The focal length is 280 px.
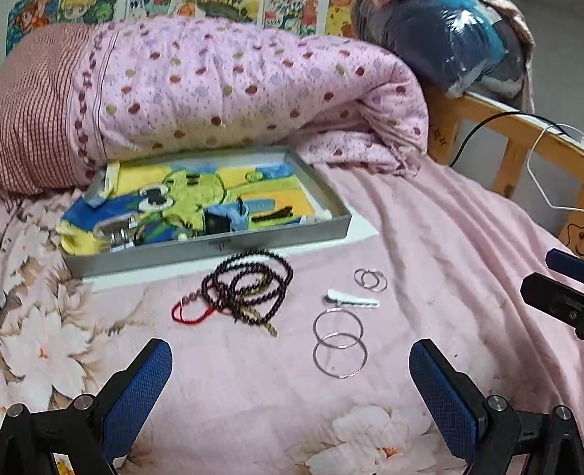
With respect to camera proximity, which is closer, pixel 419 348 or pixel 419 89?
pixel 419 348

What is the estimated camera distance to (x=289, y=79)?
41.1 centimetres

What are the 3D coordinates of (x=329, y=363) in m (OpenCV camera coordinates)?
(0.031, 0.100, 0.208)

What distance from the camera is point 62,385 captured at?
146 millimetres

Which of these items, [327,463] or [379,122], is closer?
[327,463]

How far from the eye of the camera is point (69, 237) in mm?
251

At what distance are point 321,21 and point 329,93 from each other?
95.7cm

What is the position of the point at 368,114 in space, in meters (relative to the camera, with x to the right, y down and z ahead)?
(0.156, -0.254, 0.525)

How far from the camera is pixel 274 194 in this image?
0.431 m

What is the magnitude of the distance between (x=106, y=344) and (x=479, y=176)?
707 millimetres

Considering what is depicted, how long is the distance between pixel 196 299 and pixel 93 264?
12.6cm

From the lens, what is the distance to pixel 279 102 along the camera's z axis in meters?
0.428

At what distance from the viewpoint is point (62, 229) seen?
244 mm

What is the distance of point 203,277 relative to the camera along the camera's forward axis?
0.278 metres

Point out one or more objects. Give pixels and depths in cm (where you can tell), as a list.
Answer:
- dark bead necklace (251,288)
- white hanger (562,171)
- grey tin tray (211,251): 29.7 cm
- rolled pink polka-dot quilt (212,97): 39.4 cm
- white hair clip (348,299): 26.6 cm

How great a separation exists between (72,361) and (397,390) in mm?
272

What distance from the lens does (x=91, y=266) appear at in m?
0.248

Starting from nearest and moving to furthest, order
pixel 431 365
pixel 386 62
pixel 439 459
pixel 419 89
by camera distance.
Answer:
pixel 431 365 < pixel 439 459 < pixel 386 62 < pixel 419 89
